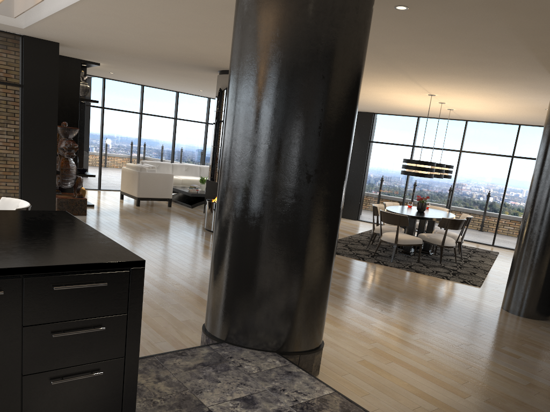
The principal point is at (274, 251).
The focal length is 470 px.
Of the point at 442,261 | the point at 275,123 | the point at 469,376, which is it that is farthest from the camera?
the point at 442,261

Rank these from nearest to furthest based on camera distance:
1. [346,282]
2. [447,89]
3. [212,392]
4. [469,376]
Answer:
1. [212,392]
2. [469,376]
3. [346,282]
4. [447,89]

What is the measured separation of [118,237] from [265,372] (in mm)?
4808

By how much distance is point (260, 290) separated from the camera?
3.20 metres

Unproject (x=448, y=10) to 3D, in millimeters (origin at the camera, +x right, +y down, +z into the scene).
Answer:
(1280, -1782, 3503)

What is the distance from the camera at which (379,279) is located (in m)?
6.57

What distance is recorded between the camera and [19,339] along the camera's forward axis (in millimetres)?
1766

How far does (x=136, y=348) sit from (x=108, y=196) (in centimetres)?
980

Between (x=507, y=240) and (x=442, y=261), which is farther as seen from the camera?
(x=507, y=240)

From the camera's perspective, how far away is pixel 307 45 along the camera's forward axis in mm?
2856

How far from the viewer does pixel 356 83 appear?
3.03 metres

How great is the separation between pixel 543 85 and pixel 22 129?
7232 mm

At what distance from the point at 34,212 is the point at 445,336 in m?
3.77

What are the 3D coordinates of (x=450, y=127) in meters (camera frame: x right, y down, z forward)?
(4.09, -2.89, 11.03)

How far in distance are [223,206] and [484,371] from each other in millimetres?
2574

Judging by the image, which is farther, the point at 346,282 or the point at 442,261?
the point at 442,261

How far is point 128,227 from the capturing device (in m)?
7.92

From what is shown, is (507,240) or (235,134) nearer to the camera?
(235,134)

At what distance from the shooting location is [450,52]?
477cm

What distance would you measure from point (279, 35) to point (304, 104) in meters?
0.43

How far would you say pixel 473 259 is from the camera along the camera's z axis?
879 cm

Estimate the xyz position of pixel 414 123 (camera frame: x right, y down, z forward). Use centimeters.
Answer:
(337, -309, 1142)

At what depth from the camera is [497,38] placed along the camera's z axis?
407 cm
